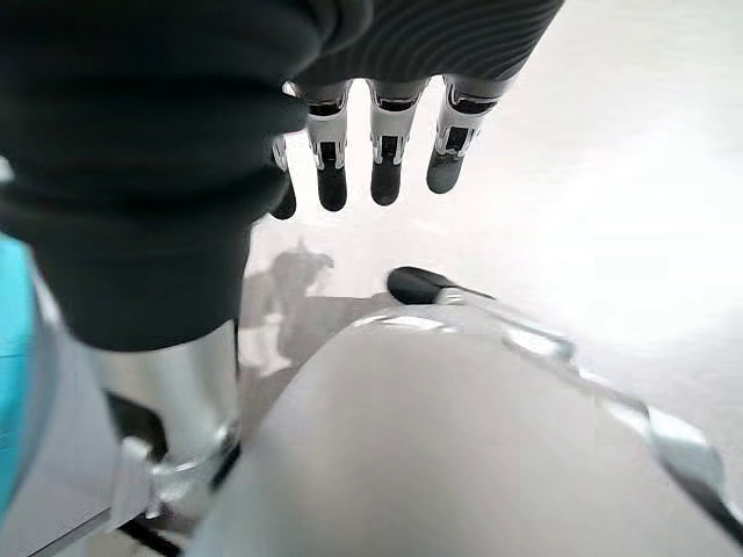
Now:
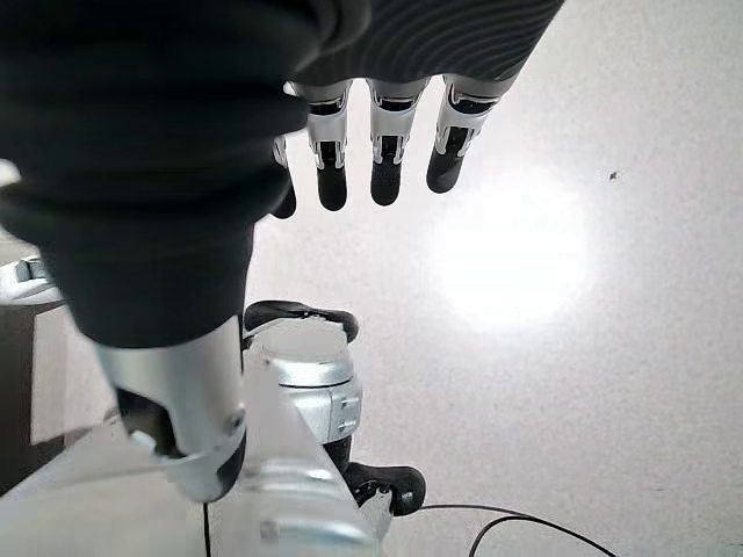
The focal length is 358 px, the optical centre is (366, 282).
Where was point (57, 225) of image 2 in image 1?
on the gripper
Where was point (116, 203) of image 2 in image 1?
on the gripper
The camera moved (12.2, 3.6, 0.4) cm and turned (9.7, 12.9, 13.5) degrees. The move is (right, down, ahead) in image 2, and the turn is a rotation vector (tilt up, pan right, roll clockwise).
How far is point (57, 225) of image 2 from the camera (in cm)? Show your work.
In image 1: it moves with the camera, so can't triangulate
Depth by eye ~ 4.6 cm
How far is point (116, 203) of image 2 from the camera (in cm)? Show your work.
In image 1: it moves with the camera, so can't triangulate
Depth by eye ~ 4.7 cm
